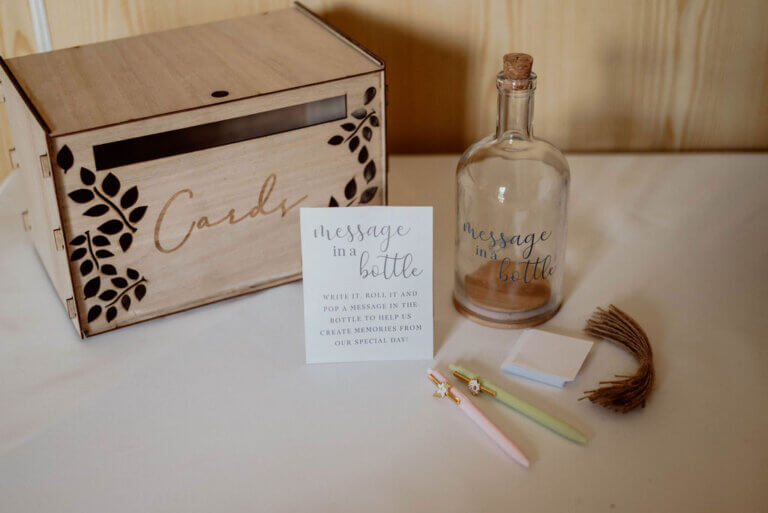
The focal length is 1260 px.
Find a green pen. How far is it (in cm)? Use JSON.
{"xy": [517, 404], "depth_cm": 105.2}
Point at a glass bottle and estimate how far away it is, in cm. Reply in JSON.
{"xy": [511, 214], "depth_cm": 119.4}
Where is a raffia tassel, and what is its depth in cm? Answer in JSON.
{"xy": [636, 346], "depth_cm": 111.2}
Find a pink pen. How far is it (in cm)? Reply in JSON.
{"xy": [477, 417], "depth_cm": 104.0}
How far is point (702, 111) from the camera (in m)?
1.443
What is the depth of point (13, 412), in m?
1.069
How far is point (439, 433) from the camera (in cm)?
103.5
